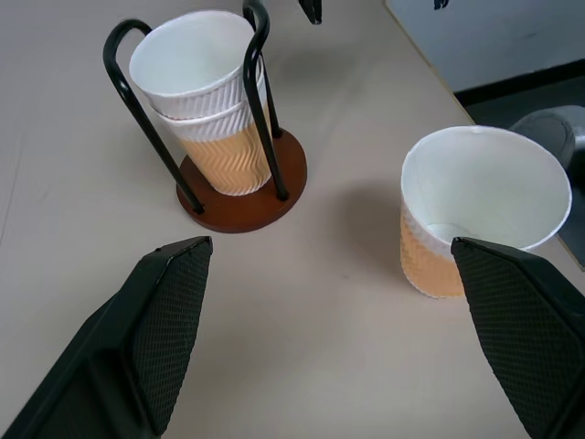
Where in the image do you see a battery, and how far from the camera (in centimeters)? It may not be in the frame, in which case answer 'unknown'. unknown
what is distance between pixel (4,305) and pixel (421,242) around 29.8 cm
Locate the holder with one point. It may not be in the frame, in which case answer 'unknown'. (239,215)
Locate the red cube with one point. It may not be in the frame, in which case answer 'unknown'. unknown
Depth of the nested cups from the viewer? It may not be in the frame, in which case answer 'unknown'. around 18.5 cm
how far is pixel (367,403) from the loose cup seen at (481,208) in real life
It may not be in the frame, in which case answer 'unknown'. around 12.8 cm
